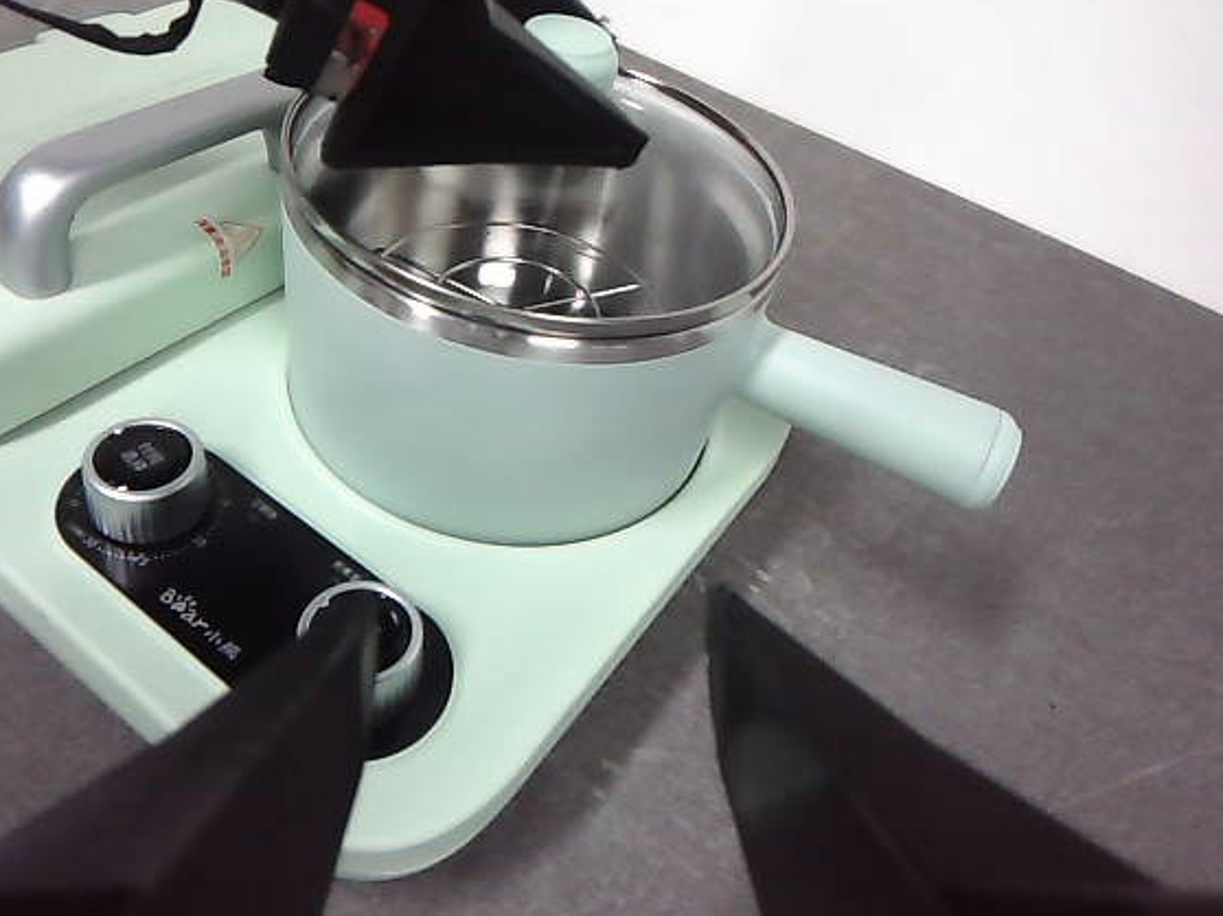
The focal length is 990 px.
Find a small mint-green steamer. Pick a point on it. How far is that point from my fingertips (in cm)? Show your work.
Where the fingertips would meet: at (546, 623), depth ~ 12.3 cm
Small mint-green steamer: at (524, 340), depth ~ 25.3 cm
Forward = object depth - fingertip depth = 25.3 - 12.3 = 13.0 cm
Right of the fingertips ~ -0.5 cm
Down from the fingertips ~ -4.1 cm
Straight-line distance = sqrt(forward**2 + right**2 + down**2) = sqrt(13.0**2 + (-0.5)**2 + (-4.1)**2) = 13.6 cm
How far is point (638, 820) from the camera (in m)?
0.31
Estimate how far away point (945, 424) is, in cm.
28.7
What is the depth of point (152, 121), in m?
0.32
